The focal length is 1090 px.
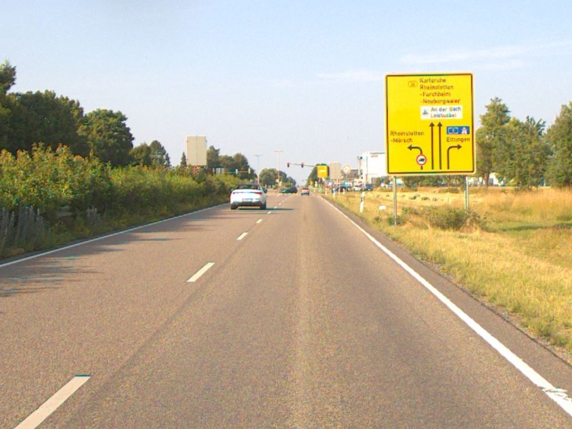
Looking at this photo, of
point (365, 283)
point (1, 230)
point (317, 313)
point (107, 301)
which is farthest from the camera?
point (1, 230)

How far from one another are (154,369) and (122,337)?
1.93m

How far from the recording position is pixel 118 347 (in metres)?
10.1

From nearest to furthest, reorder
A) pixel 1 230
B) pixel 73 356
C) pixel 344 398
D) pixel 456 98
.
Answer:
1. pixel 344 398
2. pixel 73 356
3. pixel 1 230
4. pixel 456 98

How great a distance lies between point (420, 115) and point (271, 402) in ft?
96.3

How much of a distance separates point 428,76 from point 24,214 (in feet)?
55.2

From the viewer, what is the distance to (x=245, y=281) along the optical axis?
16775mm

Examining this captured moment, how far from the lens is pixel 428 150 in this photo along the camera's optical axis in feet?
119

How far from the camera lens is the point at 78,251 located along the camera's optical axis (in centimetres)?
2364

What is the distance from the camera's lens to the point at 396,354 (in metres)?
9.78

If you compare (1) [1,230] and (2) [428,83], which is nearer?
(1) [1,230]

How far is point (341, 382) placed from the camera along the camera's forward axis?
838cm

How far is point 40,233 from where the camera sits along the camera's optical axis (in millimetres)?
23357

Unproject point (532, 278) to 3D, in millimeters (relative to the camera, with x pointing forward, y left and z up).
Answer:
(17154, -3892, -963)

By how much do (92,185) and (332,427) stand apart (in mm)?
26958

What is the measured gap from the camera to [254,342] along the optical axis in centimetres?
1054

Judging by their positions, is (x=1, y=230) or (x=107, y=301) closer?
(x=107, y=301)

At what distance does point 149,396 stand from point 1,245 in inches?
550

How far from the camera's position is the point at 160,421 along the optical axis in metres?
7.11

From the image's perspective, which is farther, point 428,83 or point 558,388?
point 428,83

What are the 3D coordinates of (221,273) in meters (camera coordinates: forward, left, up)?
(17.99, 1.06, -0.92)

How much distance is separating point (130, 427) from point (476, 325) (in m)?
5.77

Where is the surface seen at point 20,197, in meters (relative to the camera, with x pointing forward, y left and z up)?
(24.80, 5.96, 0.37)
